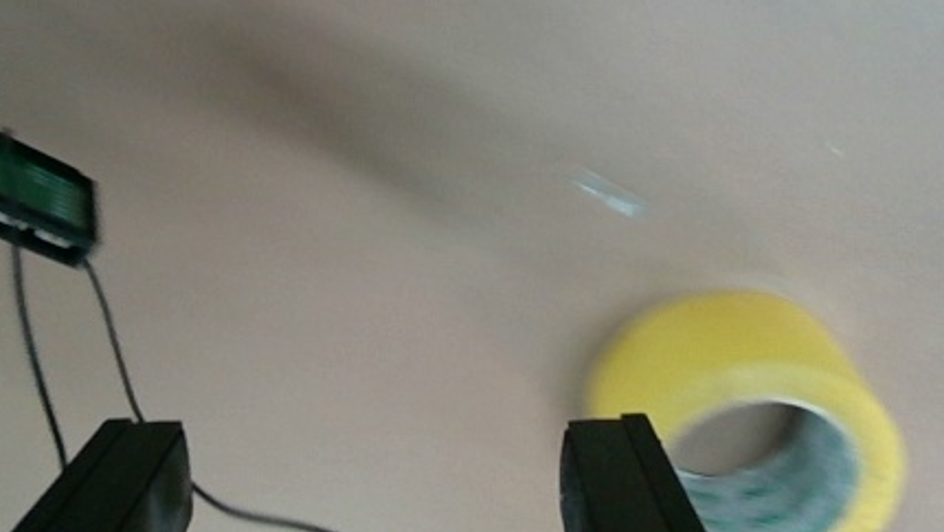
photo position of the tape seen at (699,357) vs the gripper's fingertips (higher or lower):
higher
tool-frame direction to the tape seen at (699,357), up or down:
down
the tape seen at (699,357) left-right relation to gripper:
right
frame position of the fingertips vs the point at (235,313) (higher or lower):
lower
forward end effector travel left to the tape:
14 cm
